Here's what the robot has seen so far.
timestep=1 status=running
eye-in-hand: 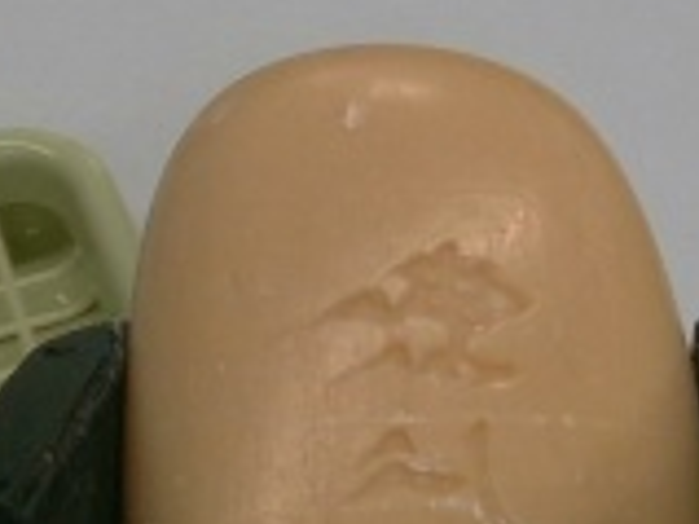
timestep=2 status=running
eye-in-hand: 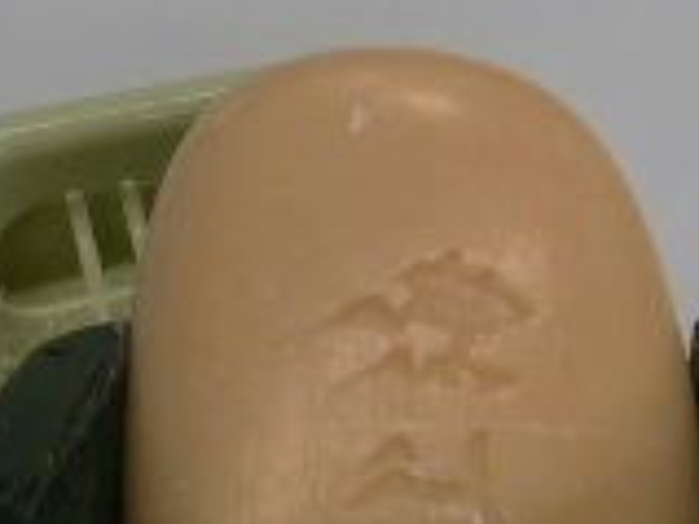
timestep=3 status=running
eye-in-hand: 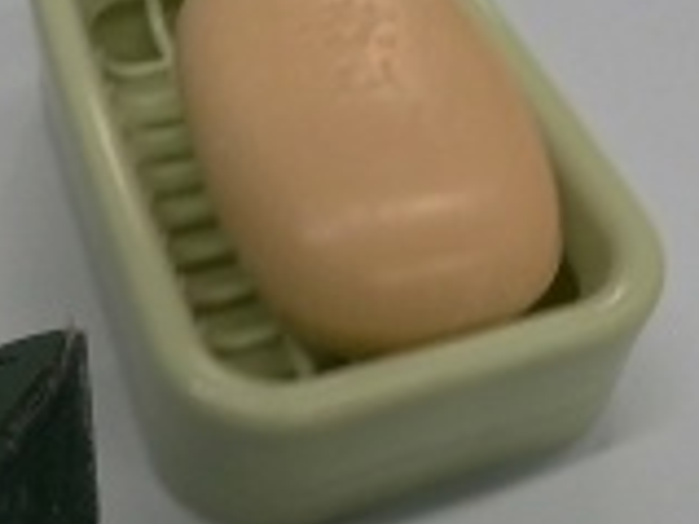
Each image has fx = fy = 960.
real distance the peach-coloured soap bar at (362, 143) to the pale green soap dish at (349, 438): 4.5 centimeters
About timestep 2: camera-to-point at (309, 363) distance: 8.2 centimeters
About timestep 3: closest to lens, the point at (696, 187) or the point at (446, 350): the point at (446, 350)
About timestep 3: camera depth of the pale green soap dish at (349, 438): 14.2 centimeters
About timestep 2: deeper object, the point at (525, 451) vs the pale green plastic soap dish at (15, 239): the pale green plastic soap dish at (15, 239)
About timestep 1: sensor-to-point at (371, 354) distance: 8.2 centimeters
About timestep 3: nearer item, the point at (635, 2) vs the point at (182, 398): the point at (182, 398)
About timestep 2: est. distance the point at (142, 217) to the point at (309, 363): 8.8 centimeters
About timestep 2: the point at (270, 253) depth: 8.6 centimeters
